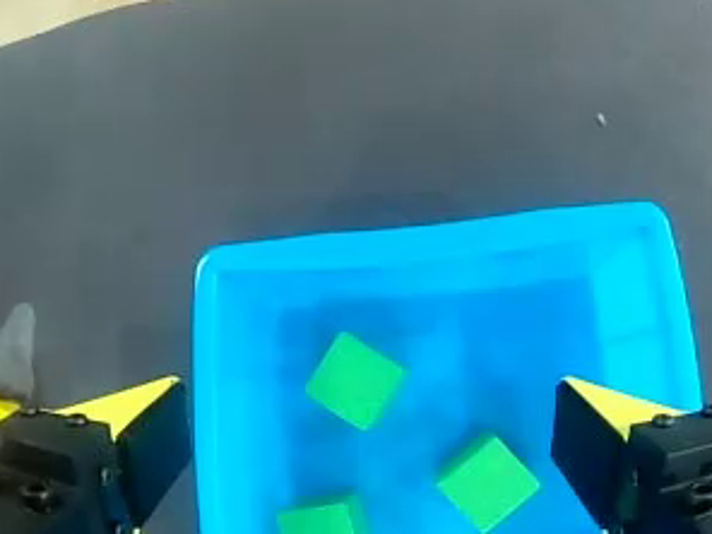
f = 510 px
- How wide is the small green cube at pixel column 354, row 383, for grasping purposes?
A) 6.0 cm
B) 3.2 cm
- B
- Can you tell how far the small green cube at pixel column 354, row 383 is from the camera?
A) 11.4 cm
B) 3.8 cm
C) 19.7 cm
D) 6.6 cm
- C
